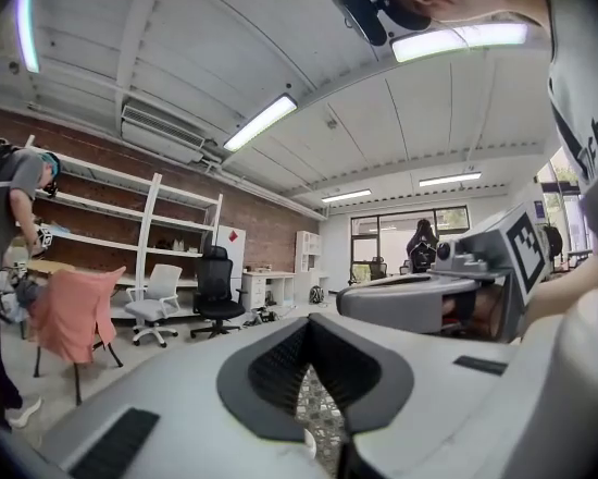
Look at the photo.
**Where in the image do you see a black office chair, and how far from the camera (in metres)?**
(215, 293), 1.9 m

**Is it the case that point (263, 225) lies farther from the camera than point (247, 140)? (yes/no)**
Yes

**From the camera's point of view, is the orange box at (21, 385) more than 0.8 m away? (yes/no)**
I can't answer that: there isn't an orange box in the photo.

**What distance is point (250, 247) from the camera at? Roughly is fine. Answer in a sentence.**
Point (250, 247) has a depth from the camera of 3.5 m.

